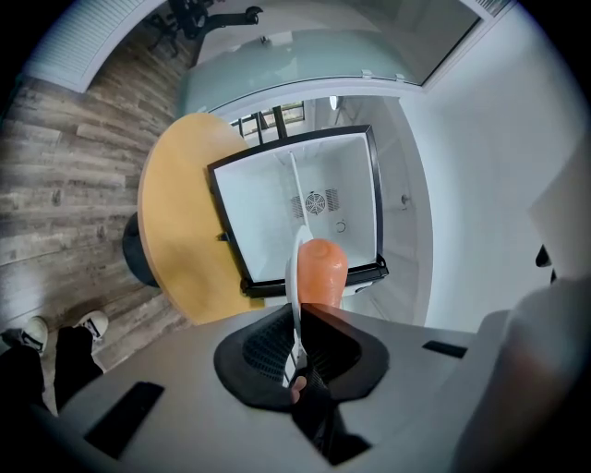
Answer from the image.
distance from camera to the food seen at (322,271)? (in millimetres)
115 mm
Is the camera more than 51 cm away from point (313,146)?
no
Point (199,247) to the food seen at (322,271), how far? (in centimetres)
33.1 cm
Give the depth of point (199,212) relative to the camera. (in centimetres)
32.9 cm
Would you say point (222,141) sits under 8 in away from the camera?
no
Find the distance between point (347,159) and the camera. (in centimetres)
42.4 cm
